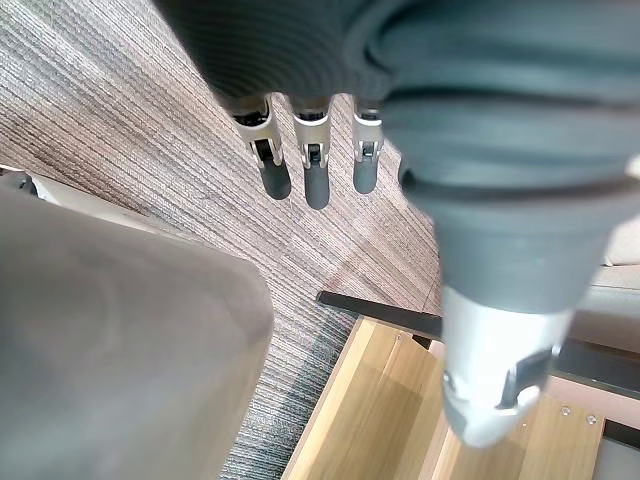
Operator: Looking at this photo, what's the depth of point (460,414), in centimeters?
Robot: Approx. 7.1 centimeters.
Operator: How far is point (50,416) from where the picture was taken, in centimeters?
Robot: Approx. 8.5 centimeters.
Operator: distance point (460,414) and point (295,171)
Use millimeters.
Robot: Approx. 457 millimeters.
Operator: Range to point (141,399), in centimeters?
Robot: Approx. 11.8 centimeters.
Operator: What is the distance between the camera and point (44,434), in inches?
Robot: Approx. 3.2 inches.
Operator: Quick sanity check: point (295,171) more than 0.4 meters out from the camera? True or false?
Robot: True.
